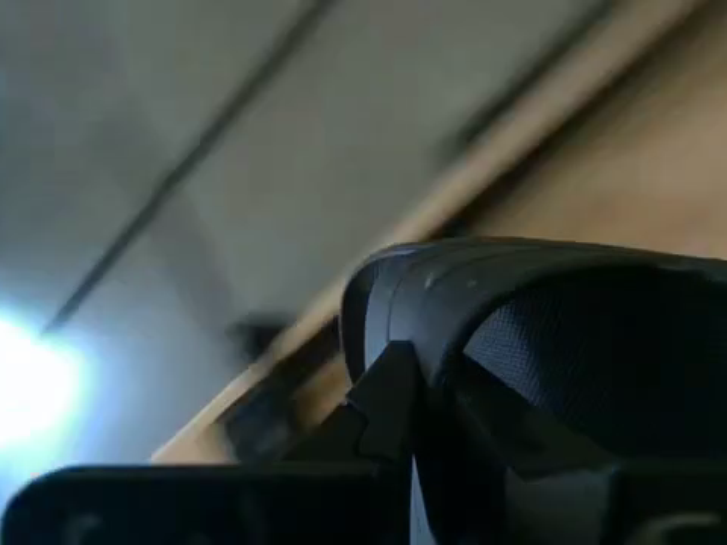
Query: Depth estimate for the spot at pixel (x=309, y=112), please.
A) 2.8 feet
B) 5.4 feet
Result: B
Query: Depth estimate for the spot at pixel (x=371, y=147), please.
A) 4.9 feet
B) 3.2 feet
Result: A
Query: Depth estimate for the spot at pixel (x=177, y=380), please.
A) 11.9 feet
B) 5.9 feet
Result: B
